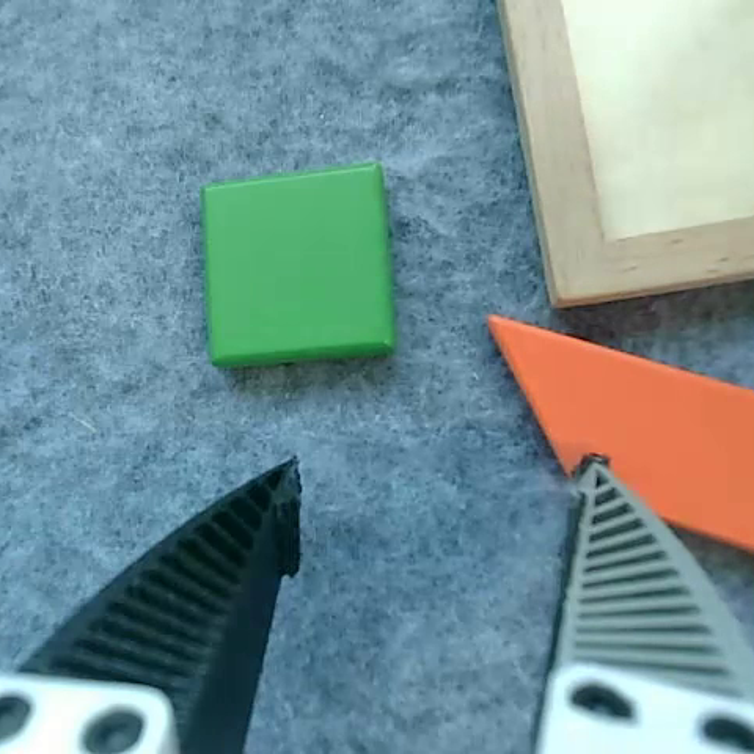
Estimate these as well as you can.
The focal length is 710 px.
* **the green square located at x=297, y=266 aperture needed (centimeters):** 3.4
